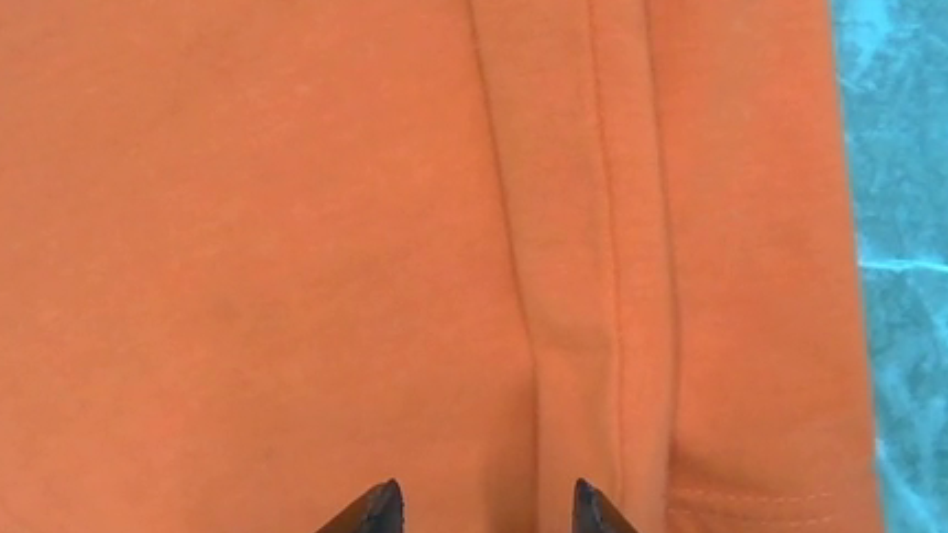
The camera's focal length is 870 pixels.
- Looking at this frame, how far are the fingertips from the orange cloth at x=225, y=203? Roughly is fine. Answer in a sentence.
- Measured at the fingertips, my distance to the orange cloth at x=225, y=203 is 4 in.
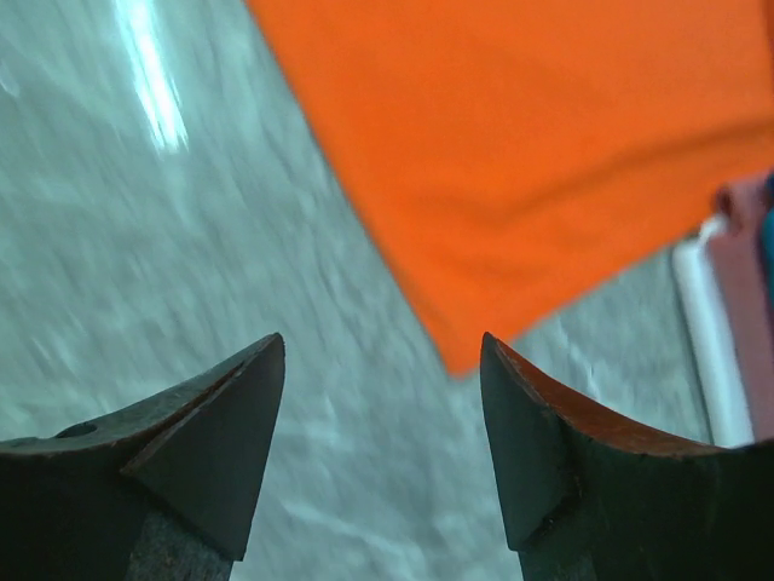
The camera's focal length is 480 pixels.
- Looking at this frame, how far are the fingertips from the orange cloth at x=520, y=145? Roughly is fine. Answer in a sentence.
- Measured at the fingertips, my distance to the orange cloth at x=520, y=145 is 6 in.
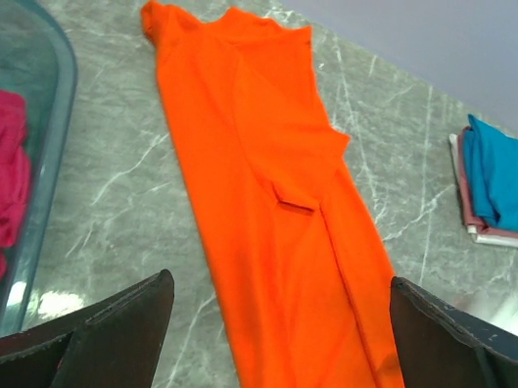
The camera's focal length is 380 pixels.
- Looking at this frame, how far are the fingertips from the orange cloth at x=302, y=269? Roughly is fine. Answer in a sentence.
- Measured at the fingertips, my distance to the orange cloth at x=302, y=269 is 13 in.
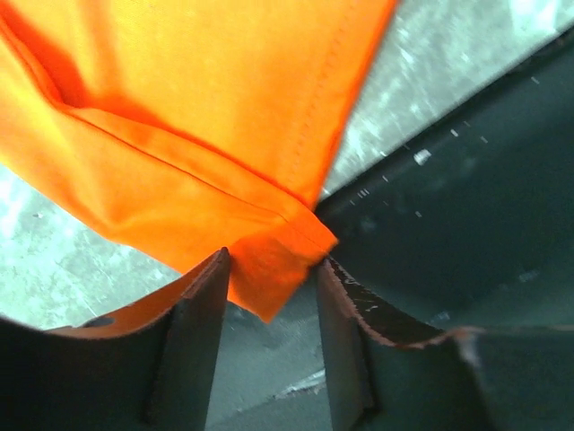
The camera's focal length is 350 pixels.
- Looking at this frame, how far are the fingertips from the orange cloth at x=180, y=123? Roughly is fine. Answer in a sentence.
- Measured at the fingertips, my distance to the orange cloth at x=180, y=123 is 3 in.
